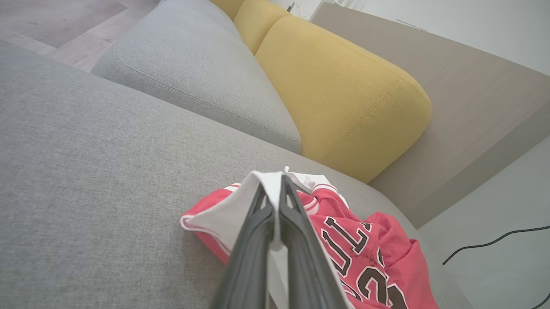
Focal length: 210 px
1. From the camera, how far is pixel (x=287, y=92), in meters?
0.937
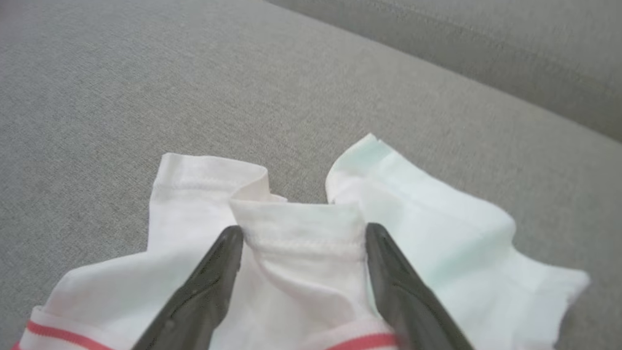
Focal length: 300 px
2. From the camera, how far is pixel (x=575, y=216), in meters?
0.157
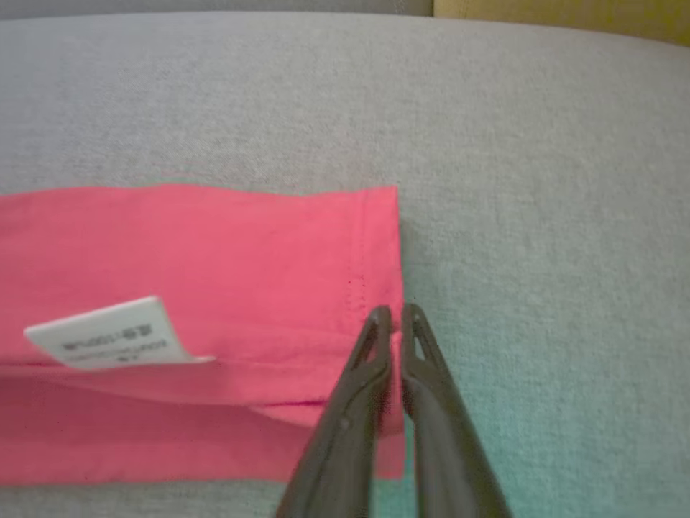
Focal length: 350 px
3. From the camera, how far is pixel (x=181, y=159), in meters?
0.194
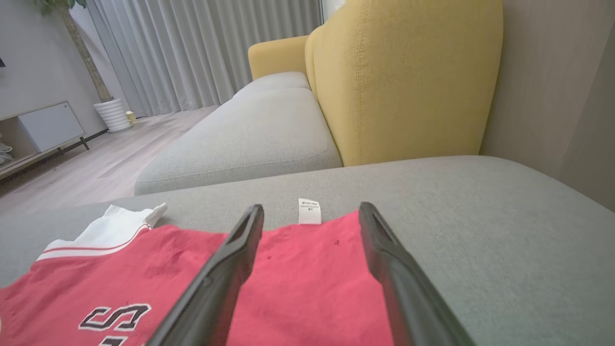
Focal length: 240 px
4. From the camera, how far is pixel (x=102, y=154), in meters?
2.135
